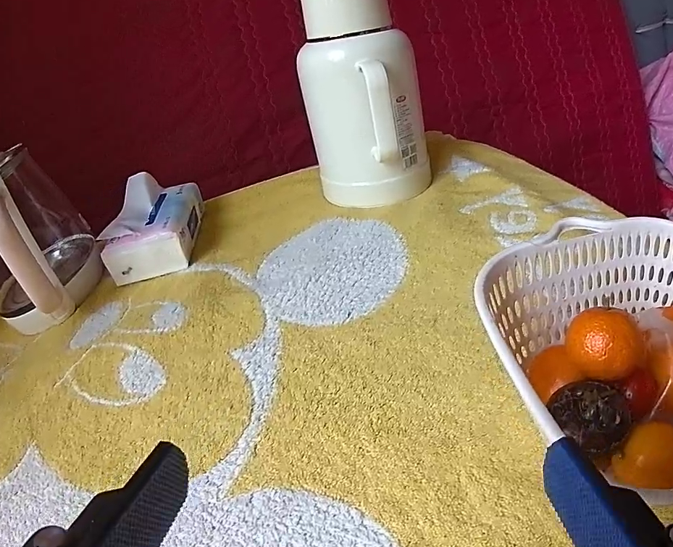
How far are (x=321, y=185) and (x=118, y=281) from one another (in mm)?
261

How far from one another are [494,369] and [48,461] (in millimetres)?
323

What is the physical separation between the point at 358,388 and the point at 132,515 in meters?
0.197

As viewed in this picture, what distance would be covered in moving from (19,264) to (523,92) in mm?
1022

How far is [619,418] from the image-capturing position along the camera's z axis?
0.154 metres

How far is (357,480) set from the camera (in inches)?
8.37

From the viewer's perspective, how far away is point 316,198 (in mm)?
514

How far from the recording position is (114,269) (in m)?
0.432

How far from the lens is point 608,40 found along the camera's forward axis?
2.942 ft

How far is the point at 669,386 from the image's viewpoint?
0.554 feet

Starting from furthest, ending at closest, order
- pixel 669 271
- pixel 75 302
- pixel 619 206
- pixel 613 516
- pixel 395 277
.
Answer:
pixel 619 206
pixel 75 302
pixel 395 277
pixel 669 271
pixel 613 516

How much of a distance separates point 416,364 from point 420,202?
0.216m

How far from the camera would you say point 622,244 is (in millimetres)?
234

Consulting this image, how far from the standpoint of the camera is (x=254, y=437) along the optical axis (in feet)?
0.823

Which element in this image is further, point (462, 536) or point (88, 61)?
point (88, 61)

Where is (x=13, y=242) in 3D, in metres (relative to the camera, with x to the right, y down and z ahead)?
(-0.291, -0.036, 0.324)

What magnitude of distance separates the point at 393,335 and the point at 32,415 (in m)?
0.310

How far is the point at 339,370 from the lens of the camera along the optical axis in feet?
0.924

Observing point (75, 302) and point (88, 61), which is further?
point (88, 61)

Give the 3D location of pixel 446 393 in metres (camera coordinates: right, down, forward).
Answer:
(0.064, 0.069, 0.247)

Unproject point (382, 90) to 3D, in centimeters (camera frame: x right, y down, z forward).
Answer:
(3.8, -16.3, 37.1)

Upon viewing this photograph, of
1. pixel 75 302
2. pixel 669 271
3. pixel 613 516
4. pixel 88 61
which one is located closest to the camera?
pixel 613 516
